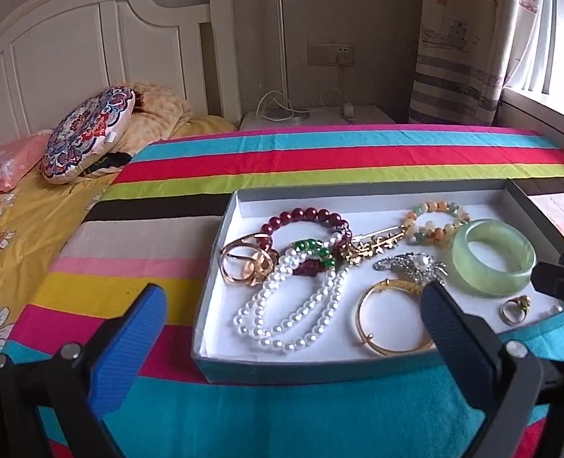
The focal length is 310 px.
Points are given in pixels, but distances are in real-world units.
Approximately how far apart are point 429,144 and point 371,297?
32.0 cm

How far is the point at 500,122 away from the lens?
62.3 centimetres

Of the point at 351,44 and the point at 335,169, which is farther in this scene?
the point at 351,44

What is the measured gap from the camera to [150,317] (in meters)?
0.099

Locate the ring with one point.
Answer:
[513,310]

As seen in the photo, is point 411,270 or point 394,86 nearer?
point 411,270

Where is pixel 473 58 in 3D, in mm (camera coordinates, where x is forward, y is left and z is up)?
(654, -555, 479)

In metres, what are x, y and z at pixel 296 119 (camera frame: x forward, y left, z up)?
(0.966, -0.048, 0.359)

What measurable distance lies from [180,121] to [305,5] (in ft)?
2.030

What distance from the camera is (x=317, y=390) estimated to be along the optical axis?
160 mm

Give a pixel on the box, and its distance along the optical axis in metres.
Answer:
[215,295], 0.202 metres

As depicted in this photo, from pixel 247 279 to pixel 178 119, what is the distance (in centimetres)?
91.8

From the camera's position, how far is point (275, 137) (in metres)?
0.468

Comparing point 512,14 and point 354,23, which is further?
point 354,23

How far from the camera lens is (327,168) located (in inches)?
14.74

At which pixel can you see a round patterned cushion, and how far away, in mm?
(89, 134), 676 mm

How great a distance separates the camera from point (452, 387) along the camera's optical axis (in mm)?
146

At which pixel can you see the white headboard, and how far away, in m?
(96,42), 0.865 m

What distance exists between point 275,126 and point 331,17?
0.477 meters

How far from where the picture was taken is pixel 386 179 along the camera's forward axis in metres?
0.344

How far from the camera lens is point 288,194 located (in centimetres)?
28.2

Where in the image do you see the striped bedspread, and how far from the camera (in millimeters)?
(345,419), 144 millimeters
